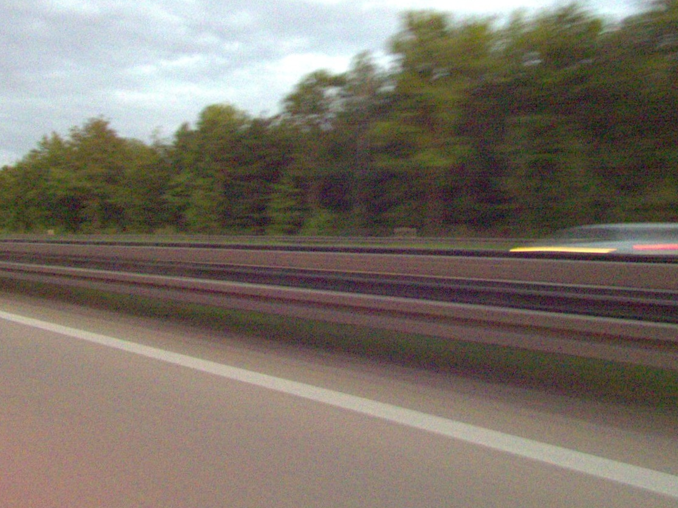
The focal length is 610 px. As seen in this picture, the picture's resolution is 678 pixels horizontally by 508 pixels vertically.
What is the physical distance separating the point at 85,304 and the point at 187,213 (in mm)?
60724

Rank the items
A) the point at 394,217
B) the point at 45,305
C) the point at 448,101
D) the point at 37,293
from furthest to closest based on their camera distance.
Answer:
the point at 394,217
the point at 448,101
the point at 37,293
the point at 45,305

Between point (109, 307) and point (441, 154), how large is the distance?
125 ft

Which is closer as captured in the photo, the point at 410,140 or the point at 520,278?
the point at 520,278

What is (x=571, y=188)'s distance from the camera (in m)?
38.9

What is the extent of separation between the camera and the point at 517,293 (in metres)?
6.40

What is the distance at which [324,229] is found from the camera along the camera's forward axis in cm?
5724

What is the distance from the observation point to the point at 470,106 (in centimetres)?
4817

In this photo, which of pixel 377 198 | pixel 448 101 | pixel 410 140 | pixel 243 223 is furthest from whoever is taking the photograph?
pixel 243 223

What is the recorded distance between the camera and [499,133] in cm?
4925

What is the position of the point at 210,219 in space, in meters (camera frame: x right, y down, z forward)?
(-15.41, -4.08, 72.72)

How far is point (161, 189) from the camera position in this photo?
241ft

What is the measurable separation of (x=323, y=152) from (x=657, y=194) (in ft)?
138

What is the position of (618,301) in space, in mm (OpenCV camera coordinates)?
(2943, 478, 6445)

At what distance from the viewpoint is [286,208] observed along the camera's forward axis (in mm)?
61586

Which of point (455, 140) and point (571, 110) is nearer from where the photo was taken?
point (571, 110)

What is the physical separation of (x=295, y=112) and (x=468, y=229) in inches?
771

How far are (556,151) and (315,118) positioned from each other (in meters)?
26.4

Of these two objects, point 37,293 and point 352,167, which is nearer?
point 37,293

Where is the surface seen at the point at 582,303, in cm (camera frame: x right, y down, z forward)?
(267, 52, 671)

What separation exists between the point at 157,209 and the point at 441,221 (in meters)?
39.8

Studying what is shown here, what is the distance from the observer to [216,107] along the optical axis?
68.0 m

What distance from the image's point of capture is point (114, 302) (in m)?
11.7
